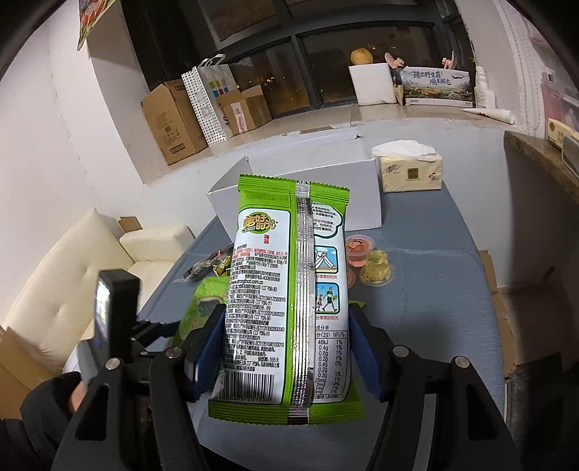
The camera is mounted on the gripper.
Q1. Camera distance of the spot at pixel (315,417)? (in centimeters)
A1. It's 8.0 centimeters away.

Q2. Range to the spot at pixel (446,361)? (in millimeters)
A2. The depth is 162 millimeters.

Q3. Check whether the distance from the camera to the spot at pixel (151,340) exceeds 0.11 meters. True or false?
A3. true

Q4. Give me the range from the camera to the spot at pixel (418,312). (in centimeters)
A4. Looks like 21.7 centimeters.

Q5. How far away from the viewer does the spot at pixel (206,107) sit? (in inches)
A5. Roughly 31.2 inches.

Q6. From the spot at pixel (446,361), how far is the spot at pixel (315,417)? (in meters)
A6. roughly 0.175 meters

